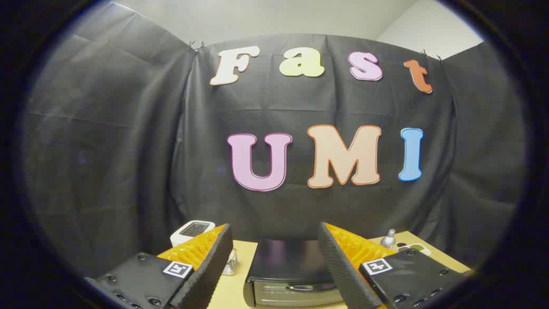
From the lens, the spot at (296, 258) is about 37.0 cm away.
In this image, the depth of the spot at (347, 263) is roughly 7.0 cm.
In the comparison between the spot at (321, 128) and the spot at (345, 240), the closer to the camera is the spot at (345, 240).
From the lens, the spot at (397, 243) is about 55.6 cm away.
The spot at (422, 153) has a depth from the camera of 64.9 cm.
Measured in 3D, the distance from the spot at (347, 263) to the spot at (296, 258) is 38.4 cm.
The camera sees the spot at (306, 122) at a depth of 74.8 cm.
